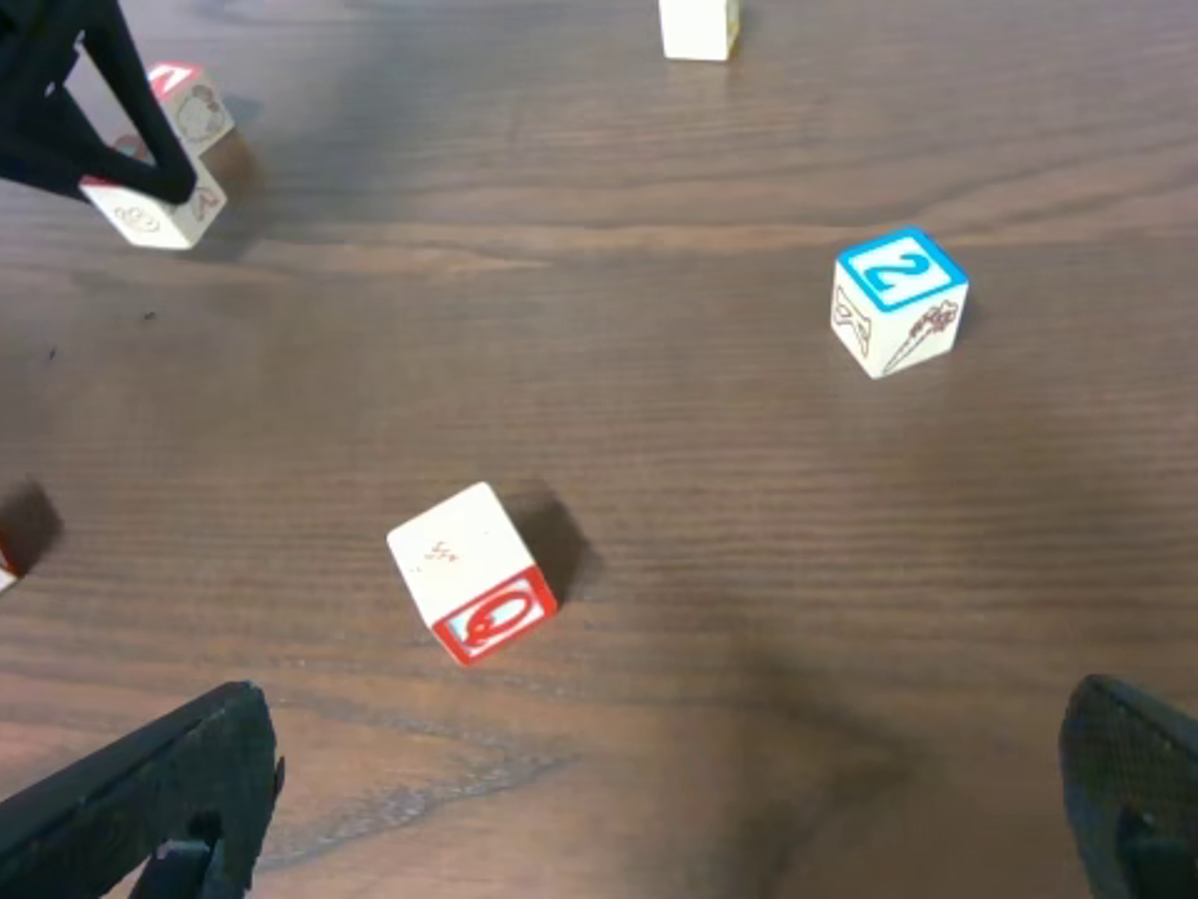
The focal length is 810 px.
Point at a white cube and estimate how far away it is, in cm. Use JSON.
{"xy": [899, 295], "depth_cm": 23.7}
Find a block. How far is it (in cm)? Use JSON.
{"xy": [467, 565], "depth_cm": 20.5}
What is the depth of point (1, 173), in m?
0.268
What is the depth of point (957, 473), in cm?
23.6
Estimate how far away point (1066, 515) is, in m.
0.224
